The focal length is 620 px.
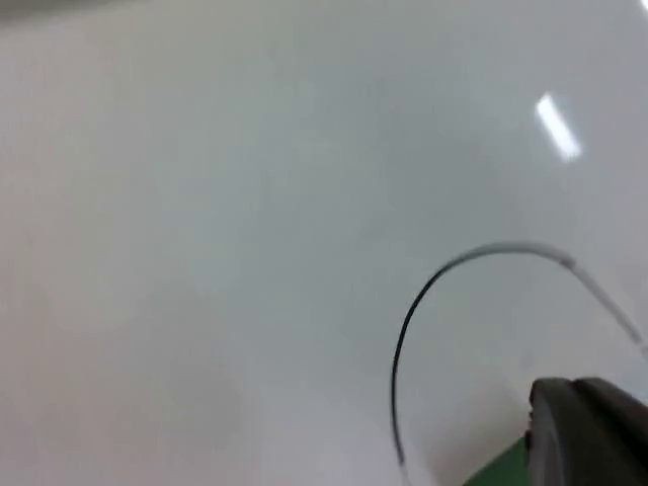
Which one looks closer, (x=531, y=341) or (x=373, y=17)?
(x=531, y=341)

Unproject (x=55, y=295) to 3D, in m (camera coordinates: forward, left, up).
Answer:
(0.261, 0.114, -0.017)

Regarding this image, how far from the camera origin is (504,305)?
0.311 meters

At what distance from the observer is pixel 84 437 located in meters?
0.245

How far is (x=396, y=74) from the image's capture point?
0.347 meters

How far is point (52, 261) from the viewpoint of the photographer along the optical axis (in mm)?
266

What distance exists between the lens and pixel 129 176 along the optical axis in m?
0.287

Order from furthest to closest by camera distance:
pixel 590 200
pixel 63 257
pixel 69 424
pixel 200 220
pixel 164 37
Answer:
pixel 590 200, pixel 164 37, pixel 200 220, pixel 63 257, pixel 69 424

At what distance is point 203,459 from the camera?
0.252 m

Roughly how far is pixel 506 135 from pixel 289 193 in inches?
5.25

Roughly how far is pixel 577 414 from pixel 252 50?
0.906 feet

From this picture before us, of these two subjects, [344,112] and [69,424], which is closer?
[69,424]

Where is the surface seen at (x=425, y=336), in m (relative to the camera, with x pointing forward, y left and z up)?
(0.294, -0.046, -0.039)

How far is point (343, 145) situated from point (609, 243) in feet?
0.506

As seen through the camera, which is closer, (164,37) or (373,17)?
(164,37)

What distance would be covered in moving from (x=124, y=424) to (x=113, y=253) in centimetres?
7.3

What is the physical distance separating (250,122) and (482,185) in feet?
0.417

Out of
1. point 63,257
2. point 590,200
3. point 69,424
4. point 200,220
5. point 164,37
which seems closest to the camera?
point 69,424

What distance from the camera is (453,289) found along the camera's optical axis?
12.08 inches

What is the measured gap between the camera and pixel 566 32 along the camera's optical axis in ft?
1.287

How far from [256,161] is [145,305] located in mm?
89

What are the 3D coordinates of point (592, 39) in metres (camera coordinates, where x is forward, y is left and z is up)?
(0.396, -0.167, 0.135)

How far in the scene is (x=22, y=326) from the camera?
254mm
